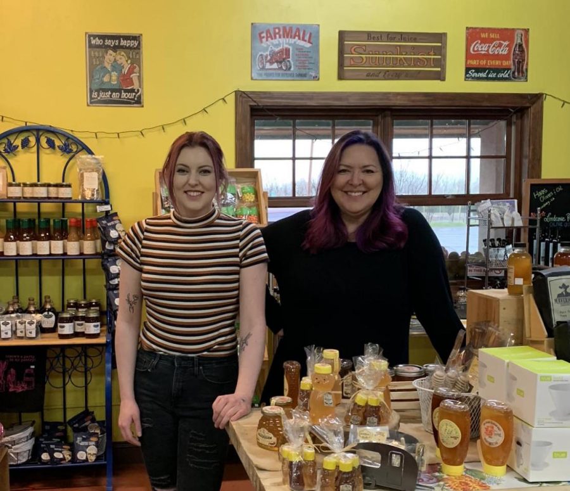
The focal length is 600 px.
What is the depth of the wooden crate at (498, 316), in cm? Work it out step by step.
Edges: (466, 317), (523, 317)
True size ≈ 15.1 cm
Apparent size = 523 - 466 = 57 px
Depth = focal length * true size / apparent size = 600 * 15.1 / 57 = 158.9 cm
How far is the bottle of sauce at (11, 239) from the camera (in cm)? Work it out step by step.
Edges: (10, 218), (10, 256)
True size ≈ 19.4 cm
Apparent size = 256 - 218 = 38 px
Depth = focal length * true size / apparent size = 600 * 19.4 / 38 = 306.3 cm
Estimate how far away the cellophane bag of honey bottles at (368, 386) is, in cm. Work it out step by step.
Edges: (380, 357), (380, 425)
True size ≈ 15.5 cm
Apparent size = 425 - 357 = 68 px
Depth = focal length * true size / apparent size = 600 * 15.5 / 68 = 136.8 cm
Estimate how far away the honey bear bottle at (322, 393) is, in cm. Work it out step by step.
Edges: (318, 363), (318, 423)
True size ≈ 13.8 cm
Apparent size = 423 - 363 = 60 px
Depth = focal length * true size / apparent size = 600 * 13.8 / 60 = 138.0 cm
